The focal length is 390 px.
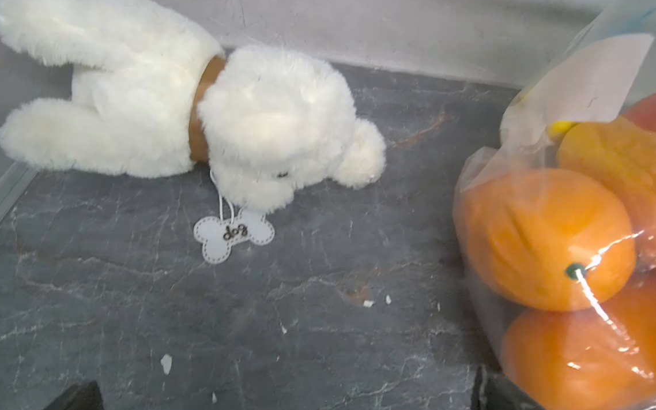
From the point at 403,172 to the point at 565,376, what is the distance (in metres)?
0.19

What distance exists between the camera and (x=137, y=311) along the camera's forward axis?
241 millimetres

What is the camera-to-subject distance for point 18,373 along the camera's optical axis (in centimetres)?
21.0

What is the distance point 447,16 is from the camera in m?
0.43

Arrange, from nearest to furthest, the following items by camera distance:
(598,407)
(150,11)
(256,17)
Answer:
1. (598,407)
2. (150,11)
3. (256,17)

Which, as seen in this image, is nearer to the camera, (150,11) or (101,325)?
(101,325)

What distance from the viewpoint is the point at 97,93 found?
0.826 ft

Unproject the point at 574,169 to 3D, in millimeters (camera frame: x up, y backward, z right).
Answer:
(18, -214, 126)

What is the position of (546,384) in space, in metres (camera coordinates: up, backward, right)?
(-0.076, -0.192, 0.098)

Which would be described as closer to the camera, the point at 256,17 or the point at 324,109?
the point at 324,109

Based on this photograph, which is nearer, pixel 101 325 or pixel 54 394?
pixel 54 394

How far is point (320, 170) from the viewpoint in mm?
269

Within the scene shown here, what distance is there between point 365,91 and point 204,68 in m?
0.20

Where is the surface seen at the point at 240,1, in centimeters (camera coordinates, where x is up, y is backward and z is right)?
(22.2, -43.2, -10.3)

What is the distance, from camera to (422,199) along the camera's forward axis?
330mm

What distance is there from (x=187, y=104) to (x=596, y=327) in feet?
0.81

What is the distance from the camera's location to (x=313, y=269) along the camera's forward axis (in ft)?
0.91

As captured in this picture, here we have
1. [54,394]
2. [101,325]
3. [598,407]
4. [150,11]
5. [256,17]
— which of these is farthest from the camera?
[256,17]

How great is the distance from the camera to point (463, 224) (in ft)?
0.79

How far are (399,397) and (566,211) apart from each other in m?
0.13

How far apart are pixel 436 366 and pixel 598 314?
94 millimetres

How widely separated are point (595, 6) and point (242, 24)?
379 mm

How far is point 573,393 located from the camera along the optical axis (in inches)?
7.30
